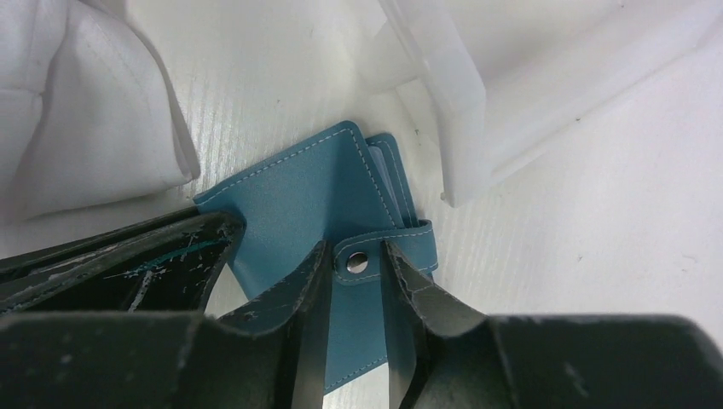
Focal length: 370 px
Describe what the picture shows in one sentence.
A gripper's dark jaws are over a teal wallet-like item with a snap strap on a white surface, with white fabric, a black object and a translucent white plastic item nearby.
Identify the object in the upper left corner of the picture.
It is a piece of white or light grey fabric.
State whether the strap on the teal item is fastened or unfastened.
It looks fastened.
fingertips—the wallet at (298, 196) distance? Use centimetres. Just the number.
3
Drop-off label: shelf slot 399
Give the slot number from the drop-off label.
Slot 399
